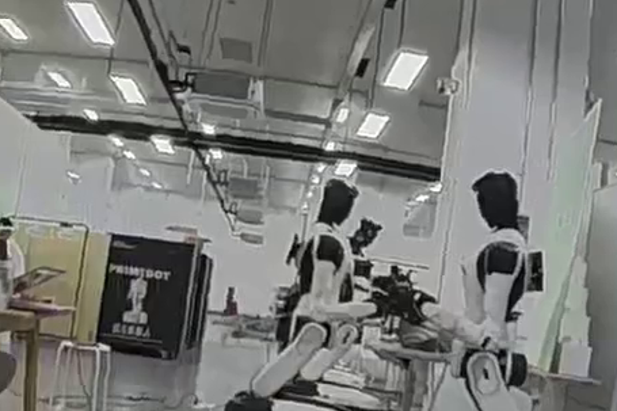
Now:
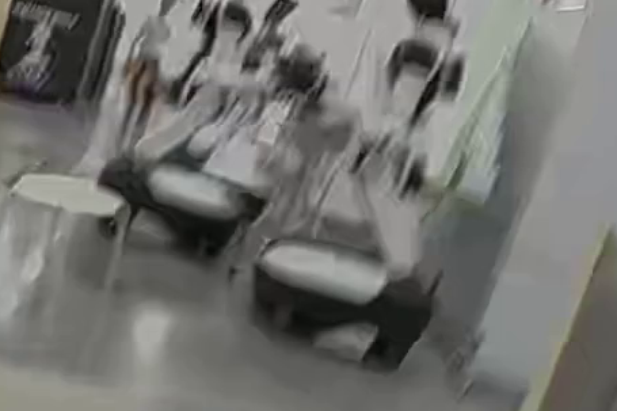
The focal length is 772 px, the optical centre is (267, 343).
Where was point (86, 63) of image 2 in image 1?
[184, 312]
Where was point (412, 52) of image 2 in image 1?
[494, 257]
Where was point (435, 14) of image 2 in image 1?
[508, 217]
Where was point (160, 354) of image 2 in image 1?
out of view
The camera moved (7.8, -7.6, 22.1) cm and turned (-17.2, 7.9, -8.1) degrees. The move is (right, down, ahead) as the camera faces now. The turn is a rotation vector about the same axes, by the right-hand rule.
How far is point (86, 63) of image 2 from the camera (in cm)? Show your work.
Same point in image 1: (184, 312)
Lens distortion: too large to triangulate
Estimated depth ~ 691.0 cm
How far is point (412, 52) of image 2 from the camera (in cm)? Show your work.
Same point in image 1: (494, 257)
Lens distortion: too large to triangulate
Estimated depth ~ 265.7 cm
